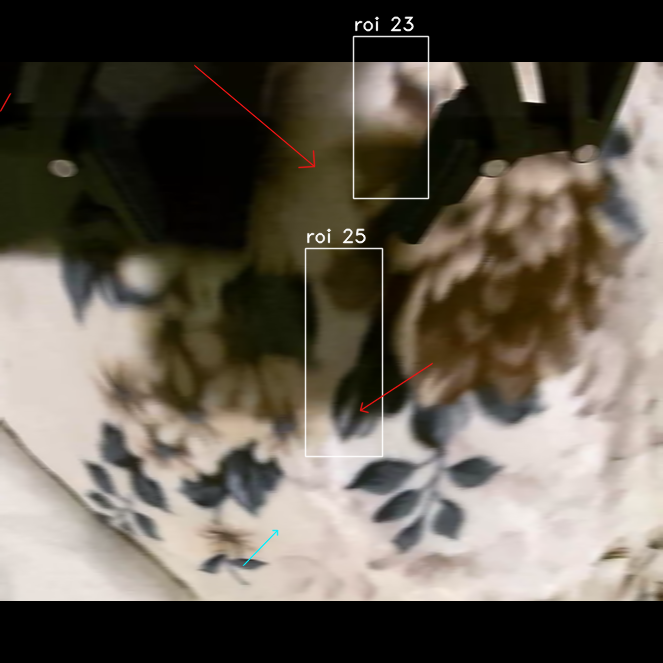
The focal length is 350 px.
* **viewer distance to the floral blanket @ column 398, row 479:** 153mm
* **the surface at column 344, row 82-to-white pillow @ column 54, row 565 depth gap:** 25mm
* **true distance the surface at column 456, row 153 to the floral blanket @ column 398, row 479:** 136mm
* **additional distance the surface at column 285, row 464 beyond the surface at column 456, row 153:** 82mm
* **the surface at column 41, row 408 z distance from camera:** 168mm
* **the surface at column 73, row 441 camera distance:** 172mm
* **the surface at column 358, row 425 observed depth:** 152mm
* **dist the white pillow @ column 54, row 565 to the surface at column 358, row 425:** 218mm
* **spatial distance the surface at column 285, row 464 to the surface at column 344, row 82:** 168mm
